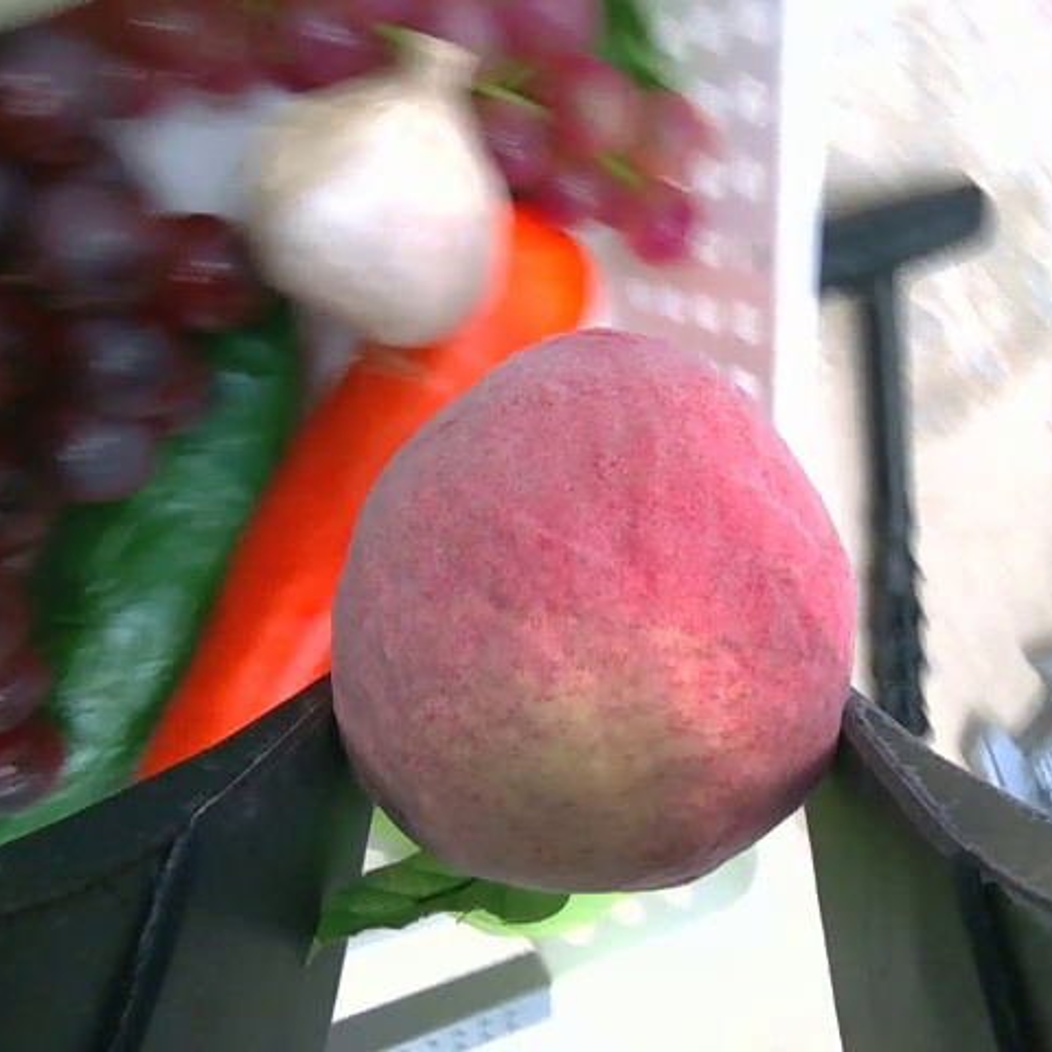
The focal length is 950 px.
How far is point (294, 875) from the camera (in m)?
0.104
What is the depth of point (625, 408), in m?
0.108
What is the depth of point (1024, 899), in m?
0.065
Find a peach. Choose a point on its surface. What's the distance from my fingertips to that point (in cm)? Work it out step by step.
Where the fingertips would meet: at (594, 686), depth ≈ 14.8 cm
Peach: at (590, 579), depth ≈ 10.0 cm
Ahead = object depth - fingertip depth = 10.0 - 14.8 = -4.8 cm
Right of the fingertips ≈ 0.2 cm
Down from the fingertips ≈ -1.9 cm
Distance = sqrt(ahead^2 + right^2 + down^2) = sqrt((-4.8)^2 + 0.2^2 + (-1.9)^2) = 5.2 cm
